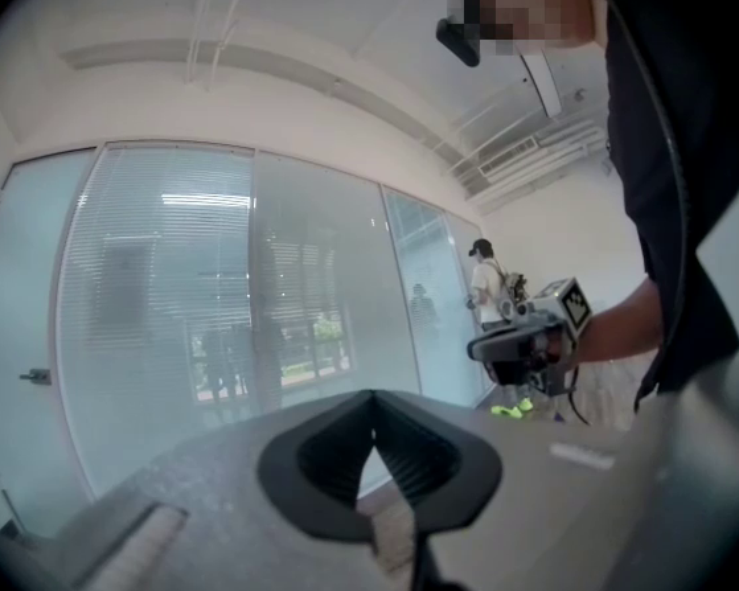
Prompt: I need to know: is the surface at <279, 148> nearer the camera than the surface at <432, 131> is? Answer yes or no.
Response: yes

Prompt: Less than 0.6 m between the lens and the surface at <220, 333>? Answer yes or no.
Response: no

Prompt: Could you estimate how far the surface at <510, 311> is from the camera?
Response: Looking through the camera, the surface at <510, 311> is about 1.37 m away.

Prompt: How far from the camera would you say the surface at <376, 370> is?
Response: The distance between the camera and the surface at <376, 370> comes out to 1.19 m.

